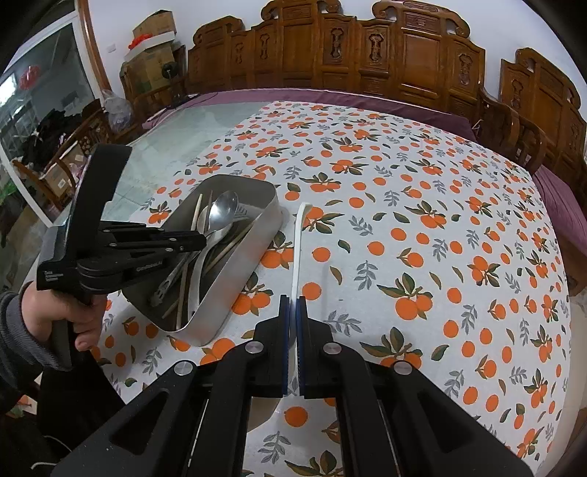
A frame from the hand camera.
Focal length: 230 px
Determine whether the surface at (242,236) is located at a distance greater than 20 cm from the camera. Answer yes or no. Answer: yes
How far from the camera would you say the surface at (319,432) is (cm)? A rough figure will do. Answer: 15 cm
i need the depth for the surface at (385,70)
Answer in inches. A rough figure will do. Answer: 33 in
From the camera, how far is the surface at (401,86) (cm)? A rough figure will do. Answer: 84 cm
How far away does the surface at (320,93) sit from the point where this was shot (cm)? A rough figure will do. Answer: 98 cm
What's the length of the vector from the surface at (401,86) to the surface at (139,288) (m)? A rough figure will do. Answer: 1.31 m
